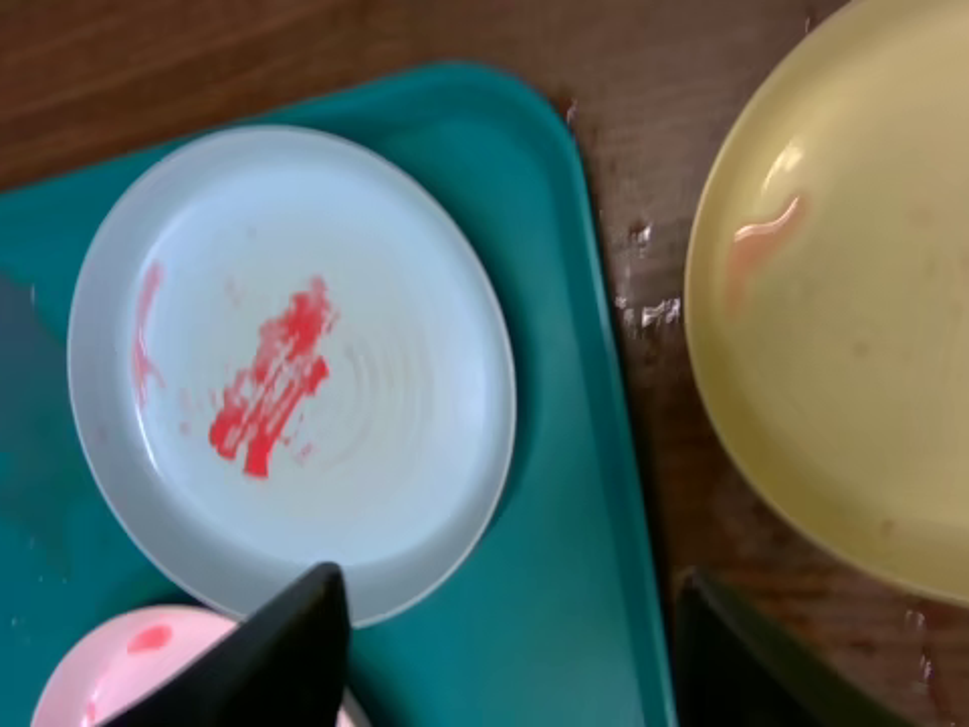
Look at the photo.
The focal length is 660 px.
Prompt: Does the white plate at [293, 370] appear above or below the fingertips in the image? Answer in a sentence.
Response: In the image, the white plate at [293, 370] is above the fingertips.

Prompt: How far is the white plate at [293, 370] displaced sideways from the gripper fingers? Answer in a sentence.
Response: To line the gripper up with the white plate at [293, 370], it needs to move 3.4in left.

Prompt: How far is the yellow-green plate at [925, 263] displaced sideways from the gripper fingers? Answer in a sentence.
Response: To line the gripper up with the yellow-green plate at [925, 263], it needs to move 5.0in right.

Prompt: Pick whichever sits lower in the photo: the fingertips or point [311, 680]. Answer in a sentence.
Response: Point [311, 680] is lower in the photo.

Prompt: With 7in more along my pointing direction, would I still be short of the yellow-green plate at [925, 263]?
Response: No

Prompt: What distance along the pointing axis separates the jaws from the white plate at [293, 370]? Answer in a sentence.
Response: The approach-axis offset between the TCP and the white plate at [293, 370] is 6.3in.

